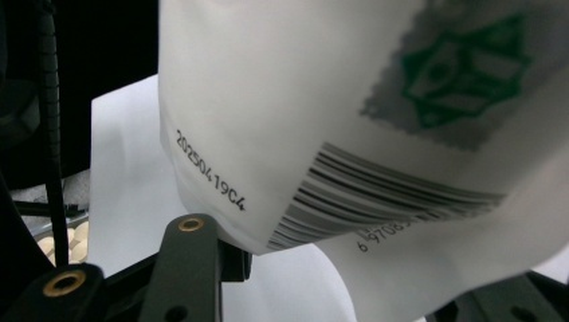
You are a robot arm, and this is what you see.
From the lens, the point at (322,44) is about 4.5 centimetres away.
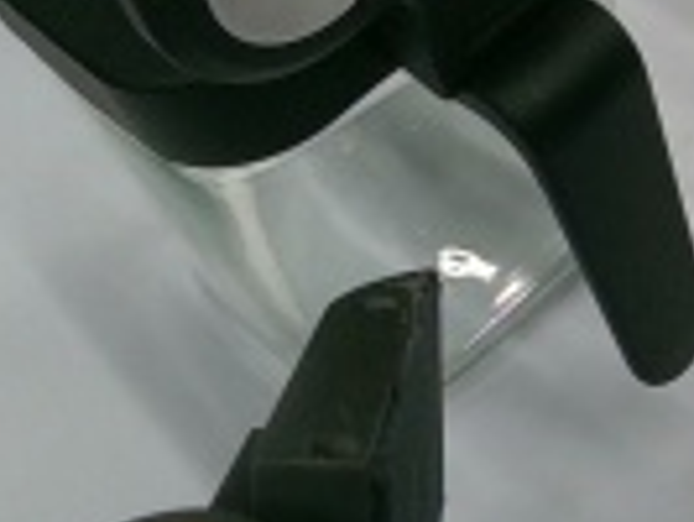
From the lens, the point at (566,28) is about 12.6 centimetres away.
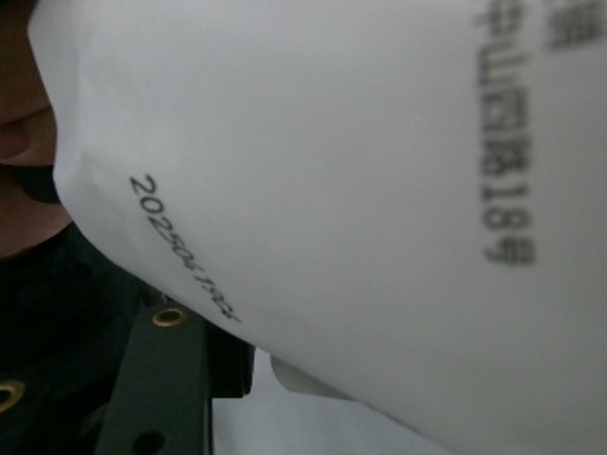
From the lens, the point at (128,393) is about 6.5 centimetres away.
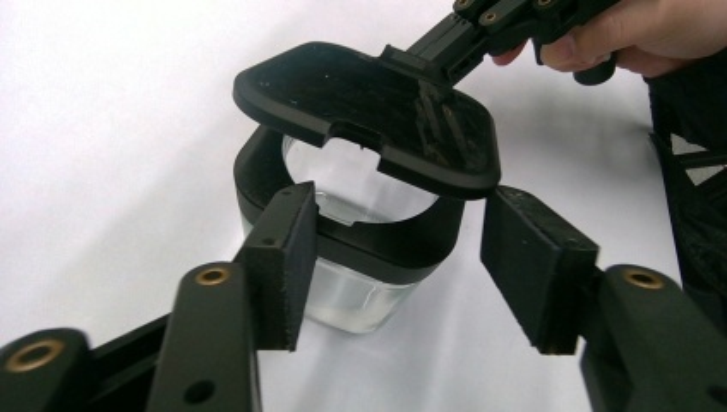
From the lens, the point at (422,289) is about 19.3 centimetres away.
